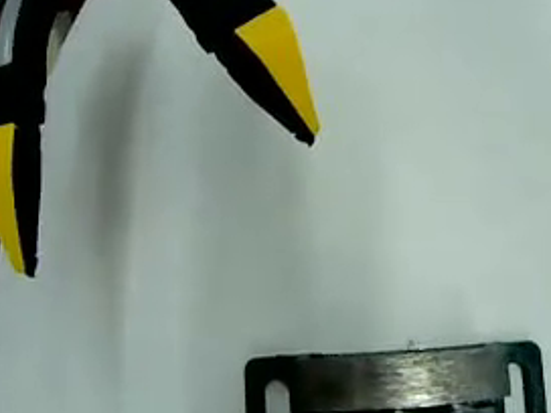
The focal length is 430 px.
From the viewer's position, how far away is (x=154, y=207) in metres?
0.234

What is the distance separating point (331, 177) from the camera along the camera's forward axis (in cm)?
22.1

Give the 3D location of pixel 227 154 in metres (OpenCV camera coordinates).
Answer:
(-0.027, -0.028, 0.238)

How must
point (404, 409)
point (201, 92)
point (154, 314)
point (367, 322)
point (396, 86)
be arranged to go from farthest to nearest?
1. point (201, 92)
2. point (396, 86)
3. point (154, 314)
4. point (367, 322)
5. point (404, 409)

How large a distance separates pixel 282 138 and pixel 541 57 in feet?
0.581

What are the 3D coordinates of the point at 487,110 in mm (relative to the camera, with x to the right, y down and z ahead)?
(119, -58, 220)

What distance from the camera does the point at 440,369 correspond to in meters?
0.135

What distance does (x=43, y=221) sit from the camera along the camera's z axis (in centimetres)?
24.8

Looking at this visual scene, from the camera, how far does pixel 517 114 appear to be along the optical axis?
216 mm

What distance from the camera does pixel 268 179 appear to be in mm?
227

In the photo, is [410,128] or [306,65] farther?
[306,65]

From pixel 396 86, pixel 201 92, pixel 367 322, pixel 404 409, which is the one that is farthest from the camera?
pixel 201 92

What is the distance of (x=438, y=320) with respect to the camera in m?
0.181

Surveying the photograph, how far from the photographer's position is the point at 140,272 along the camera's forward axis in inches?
8.69

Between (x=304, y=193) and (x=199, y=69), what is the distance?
0.116m

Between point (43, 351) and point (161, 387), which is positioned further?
point (43, 351)

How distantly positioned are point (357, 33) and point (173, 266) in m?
0.180

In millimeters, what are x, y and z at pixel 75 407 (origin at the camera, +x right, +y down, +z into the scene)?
(-116, 104, 199)

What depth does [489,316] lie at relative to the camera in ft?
0.580

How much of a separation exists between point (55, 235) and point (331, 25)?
219mm

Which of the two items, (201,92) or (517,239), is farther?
(201,92)

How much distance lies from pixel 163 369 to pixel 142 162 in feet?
0.384

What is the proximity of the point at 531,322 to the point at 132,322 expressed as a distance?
20.0 centimetres
